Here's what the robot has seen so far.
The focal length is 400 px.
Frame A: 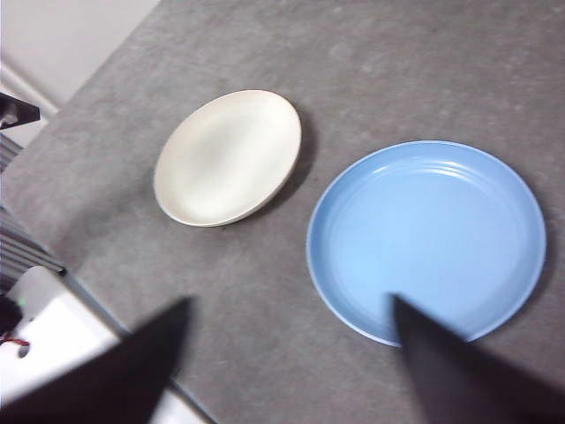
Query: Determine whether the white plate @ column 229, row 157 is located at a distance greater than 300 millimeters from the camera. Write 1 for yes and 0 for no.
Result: 1
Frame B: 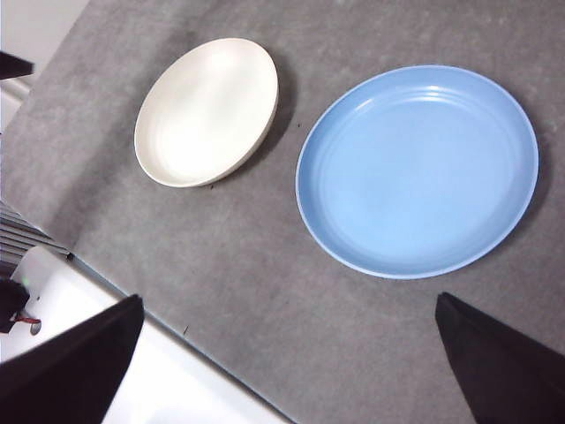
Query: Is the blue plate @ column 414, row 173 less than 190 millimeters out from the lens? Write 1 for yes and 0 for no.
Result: 0
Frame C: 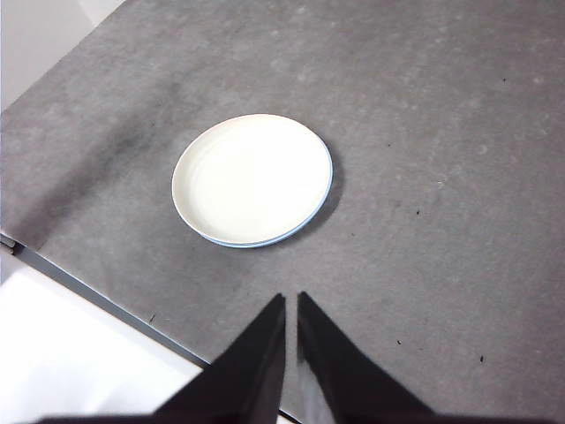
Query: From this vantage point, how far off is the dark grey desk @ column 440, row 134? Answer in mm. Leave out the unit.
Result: 511
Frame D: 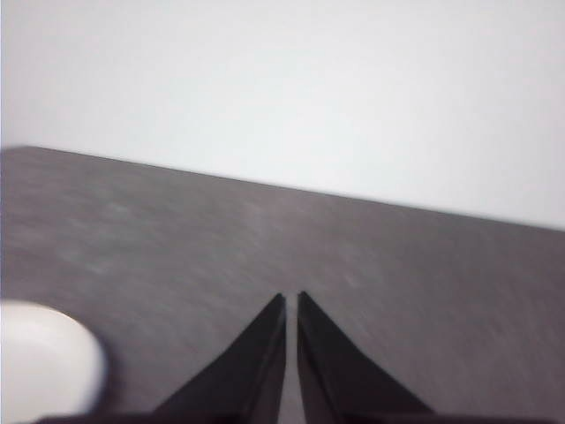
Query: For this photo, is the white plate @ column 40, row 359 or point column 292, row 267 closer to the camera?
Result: white plate @ column 40, row 359
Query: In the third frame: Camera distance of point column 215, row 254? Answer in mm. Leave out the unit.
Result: 491
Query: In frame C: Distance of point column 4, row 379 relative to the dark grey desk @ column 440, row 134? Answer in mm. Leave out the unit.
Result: 604
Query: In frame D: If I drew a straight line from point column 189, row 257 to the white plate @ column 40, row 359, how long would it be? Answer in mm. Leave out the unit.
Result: 218
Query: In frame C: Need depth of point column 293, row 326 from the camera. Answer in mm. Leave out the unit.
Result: 420
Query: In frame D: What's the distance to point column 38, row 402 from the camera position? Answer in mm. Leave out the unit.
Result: 323
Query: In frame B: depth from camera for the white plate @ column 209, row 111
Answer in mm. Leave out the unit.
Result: 498
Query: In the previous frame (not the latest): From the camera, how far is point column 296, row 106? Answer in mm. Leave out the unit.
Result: 596
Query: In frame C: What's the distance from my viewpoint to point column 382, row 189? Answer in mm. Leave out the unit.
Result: 484
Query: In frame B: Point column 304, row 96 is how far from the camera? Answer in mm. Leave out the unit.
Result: 445
